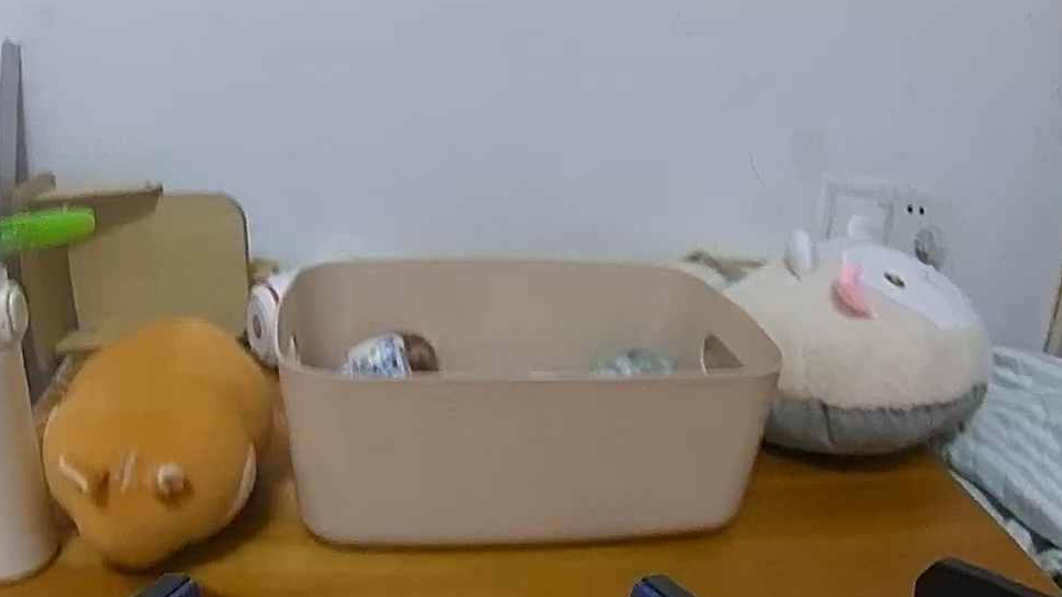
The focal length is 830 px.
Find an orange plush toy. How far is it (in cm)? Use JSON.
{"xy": [156, 441], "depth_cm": 41.1}
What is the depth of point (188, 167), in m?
0.719
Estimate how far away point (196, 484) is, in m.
0.415
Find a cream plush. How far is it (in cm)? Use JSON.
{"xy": [864, 362], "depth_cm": 50.3}
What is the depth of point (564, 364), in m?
0.621
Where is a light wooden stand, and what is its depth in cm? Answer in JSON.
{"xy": [156, 251], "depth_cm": 69.6}
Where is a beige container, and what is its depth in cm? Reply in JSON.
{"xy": [519, 429], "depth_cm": 42.5}
